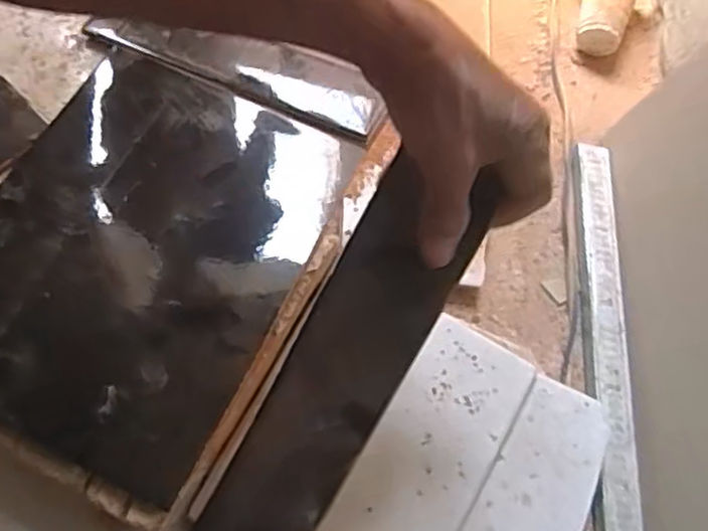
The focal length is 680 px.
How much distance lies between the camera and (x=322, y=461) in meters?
0.410

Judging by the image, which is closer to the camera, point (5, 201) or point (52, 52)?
point (5, 201)

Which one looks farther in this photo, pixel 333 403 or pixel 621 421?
pixel 621 421

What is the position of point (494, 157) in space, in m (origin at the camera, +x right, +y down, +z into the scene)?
(0.072, -0.056, 0.367)

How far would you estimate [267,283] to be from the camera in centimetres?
46.7

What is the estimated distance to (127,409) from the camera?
414mm

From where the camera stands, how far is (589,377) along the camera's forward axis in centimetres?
55.1

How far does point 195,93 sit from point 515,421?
350mm

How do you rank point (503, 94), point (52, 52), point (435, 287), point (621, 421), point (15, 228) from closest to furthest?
1. point (503, 94)
2. point (435, 287)
3. point (15, 228)
4. point (621, 421)
5. point (52, 52)

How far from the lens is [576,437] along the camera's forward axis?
0.517 meters

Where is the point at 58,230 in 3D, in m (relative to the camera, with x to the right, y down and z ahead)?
(-0.209, -0.025, 0.461)

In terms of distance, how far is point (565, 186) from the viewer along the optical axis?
65.3 cm

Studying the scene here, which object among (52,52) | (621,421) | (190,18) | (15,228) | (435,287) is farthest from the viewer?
(52,52)

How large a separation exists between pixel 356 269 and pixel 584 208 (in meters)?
0.308

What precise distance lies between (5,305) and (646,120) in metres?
0.534

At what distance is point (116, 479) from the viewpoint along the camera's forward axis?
1.313ft

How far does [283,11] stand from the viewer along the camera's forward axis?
12.04 inches

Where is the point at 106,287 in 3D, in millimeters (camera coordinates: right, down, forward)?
(-171, 15, 453)

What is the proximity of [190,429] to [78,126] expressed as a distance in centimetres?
25.4

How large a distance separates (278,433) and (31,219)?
0.232 metres

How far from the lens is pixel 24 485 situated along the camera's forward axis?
0.462 m

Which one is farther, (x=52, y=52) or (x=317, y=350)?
(x=52, y=52)

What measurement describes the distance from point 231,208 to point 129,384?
14.9 centimetres
